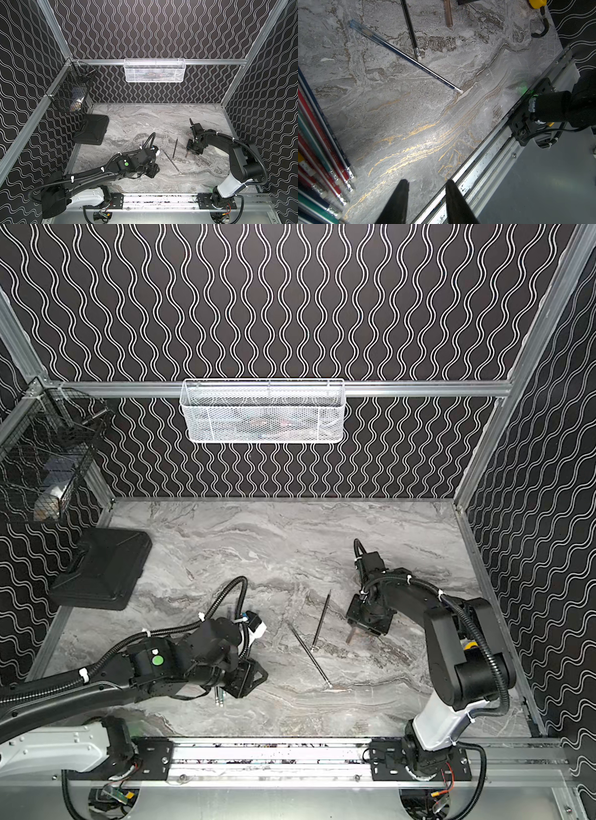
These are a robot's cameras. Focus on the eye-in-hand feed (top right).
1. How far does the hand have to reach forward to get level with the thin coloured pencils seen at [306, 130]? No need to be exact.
7 centimetres along the approach axis.
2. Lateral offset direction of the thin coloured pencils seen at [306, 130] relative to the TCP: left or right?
The thin coloured pencils seen at [306, 130]? left.
